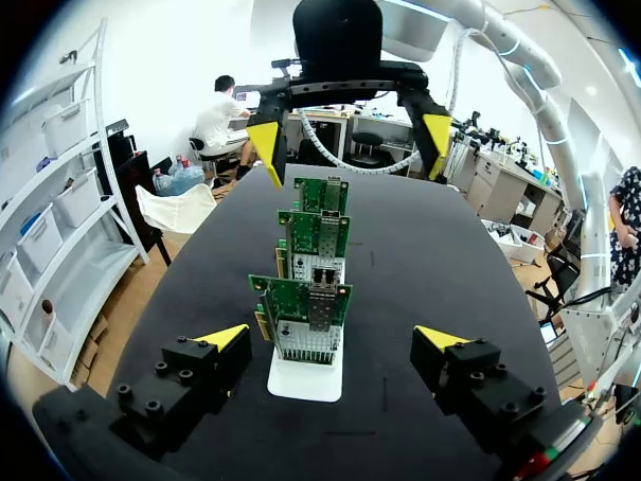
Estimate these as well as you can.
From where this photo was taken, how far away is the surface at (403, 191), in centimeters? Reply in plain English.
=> Seen from the camera, the surface at (403, 191) lies at a depth of 59.4 cm.
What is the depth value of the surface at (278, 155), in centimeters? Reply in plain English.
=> Measured from the camera, the surface at (278, 155) is 13.7 cm away.
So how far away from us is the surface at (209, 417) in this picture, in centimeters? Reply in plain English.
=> Along the camera's viewing axis, the surface at (209, 417) is 16.0 cm out.
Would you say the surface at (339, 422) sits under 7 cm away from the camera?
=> no
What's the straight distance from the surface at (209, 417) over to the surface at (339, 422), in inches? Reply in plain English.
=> Going straight from the surface at (209, 417) to the surface at (339, 422) covers 5.6 in.
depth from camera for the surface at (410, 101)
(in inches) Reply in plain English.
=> The z-distance from the camera to the surface at (410, 101) is 5.2 in.
